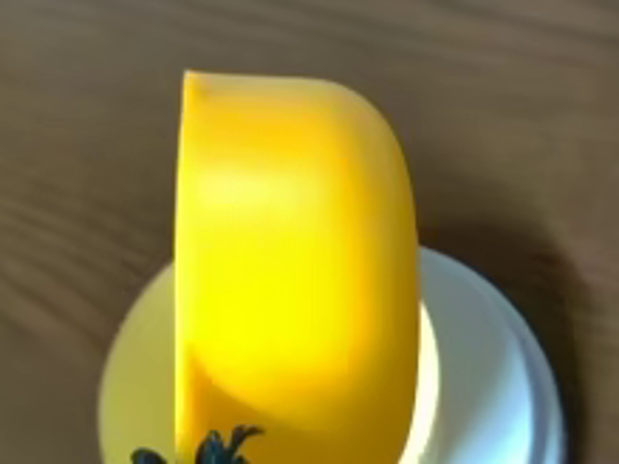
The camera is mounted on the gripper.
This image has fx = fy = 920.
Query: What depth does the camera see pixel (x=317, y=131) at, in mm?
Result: About 122 mm
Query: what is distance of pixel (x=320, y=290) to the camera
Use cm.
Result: About 11.4 cm
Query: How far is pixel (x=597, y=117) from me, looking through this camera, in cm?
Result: About 39.6 cm
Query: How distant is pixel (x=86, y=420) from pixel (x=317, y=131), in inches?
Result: About 13.0 in
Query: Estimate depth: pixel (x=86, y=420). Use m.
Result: About 0.419 m
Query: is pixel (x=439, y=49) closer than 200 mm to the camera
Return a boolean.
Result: False
